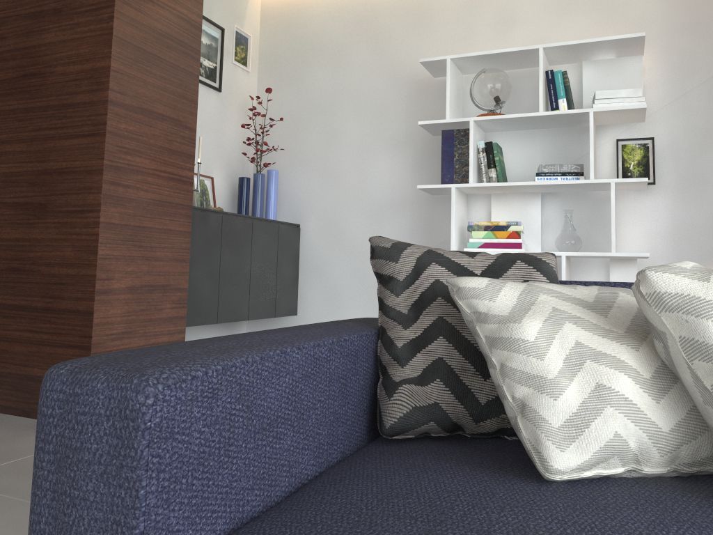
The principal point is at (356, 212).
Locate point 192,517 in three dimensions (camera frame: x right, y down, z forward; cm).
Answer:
(-18, 34, 69)

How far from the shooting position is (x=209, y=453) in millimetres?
723

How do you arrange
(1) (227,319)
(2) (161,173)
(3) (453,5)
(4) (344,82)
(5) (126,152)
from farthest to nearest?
(4) (344,82)
(3) (453,5)
(1) (227,319)
(2) (161,173)
(5) (126,152)

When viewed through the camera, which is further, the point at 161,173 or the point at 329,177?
the point at 329,177

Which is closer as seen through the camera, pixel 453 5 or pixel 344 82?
pixel 453 5

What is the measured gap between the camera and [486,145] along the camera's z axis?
3350mm

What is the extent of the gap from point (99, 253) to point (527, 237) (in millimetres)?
2181

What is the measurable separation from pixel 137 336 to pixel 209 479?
6.62 ft

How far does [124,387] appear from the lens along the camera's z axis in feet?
2.14

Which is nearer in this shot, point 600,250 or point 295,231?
point 600,250

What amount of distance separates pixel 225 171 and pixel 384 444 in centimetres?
300

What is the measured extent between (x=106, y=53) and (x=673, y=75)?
2.76m

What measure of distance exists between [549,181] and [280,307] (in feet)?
5.67

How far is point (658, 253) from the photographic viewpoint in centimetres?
315

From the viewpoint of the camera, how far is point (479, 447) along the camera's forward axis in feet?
3.58

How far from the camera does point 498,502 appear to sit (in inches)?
30.6

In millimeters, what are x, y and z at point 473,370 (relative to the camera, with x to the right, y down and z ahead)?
(215, 290, 1133)

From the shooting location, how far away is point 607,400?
0.91 meters

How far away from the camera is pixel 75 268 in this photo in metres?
2.43

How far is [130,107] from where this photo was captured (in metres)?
2.57

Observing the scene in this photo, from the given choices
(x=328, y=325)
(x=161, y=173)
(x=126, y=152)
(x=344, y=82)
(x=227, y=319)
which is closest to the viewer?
(x=328, y=325)

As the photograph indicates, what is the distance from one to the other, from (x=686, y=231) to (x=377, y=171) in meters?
1.74

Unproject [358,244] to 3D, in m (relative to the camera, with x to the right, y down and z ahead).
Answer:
(0.02, 0.20, 3.83)
